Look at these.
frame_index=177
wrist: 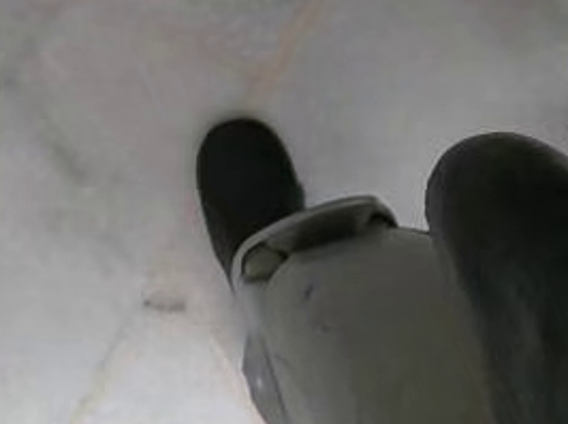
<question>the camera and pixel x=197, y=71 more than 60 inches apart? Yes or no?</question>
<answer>no</answer>
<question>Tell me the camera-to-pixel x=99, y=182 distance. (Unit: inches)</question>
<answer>24.8 inches</answer>
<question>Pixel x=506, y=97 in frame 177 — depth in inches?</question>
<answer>25.5 inches</answer>
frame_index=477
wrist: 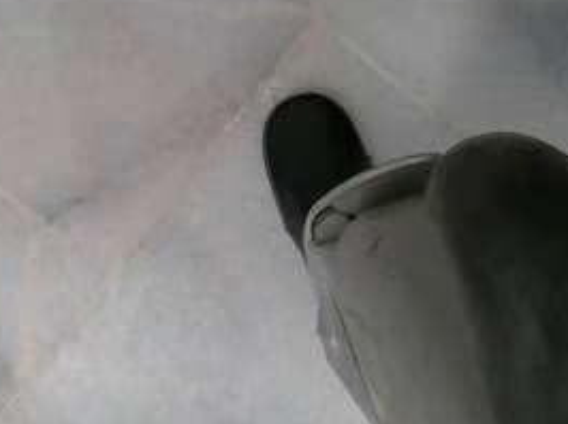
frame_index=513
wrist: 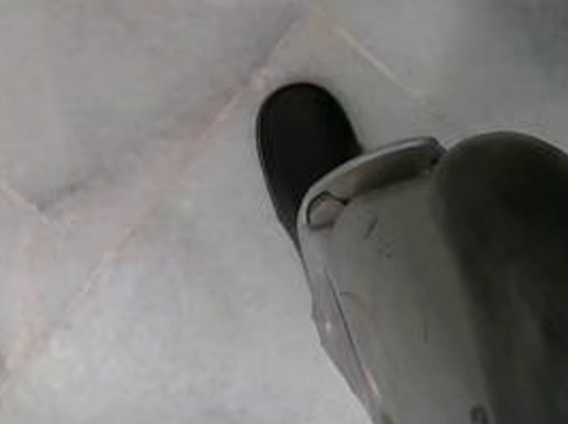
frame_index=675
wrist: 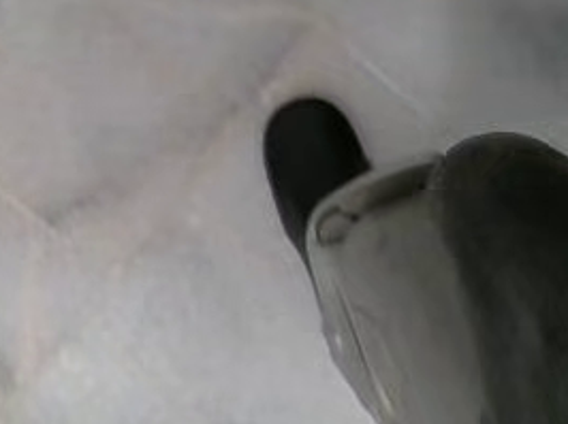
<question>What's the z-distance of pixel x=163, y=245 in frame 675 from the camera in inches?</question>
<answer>25.6 inches</answer>
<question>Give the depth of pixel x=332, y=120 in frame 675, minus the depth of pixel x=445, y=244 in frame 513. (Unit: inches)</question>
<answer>20.5 inches</answer>
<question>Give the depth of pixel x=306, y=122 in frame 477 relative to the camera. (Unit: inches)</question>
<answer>24.3 inches</answer>
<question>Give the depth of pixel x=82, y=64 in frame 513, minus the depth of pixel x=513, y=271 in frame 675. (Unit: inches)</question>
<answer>21.0 inches</answer>
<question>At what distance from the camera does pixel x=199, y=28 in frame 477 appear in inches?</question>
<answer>24.5 inches</answer>
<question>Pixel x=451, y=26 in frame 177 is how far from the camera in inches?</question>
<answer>25.1 inches</answer>
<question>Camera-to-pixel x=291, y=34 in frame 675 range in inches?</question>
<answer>24.8 inches</answer>
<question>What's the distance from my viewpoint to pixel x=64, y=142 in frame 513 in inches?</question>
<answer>24.8 inches</answer>
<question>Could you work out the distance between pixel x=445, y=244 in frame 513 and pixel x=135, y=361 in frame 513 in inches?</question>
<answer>22.9 inches</answer>
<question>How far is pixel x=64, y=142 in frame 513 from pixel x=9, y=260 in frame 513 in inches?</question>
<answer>4.0 inches</answer>
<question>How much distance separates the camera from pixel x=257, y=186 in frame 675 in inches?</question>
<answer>25.4 inches</answer>
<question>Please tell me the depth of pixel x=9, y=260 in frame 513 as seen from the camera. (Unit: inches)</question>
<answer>25.4 inches</answer>
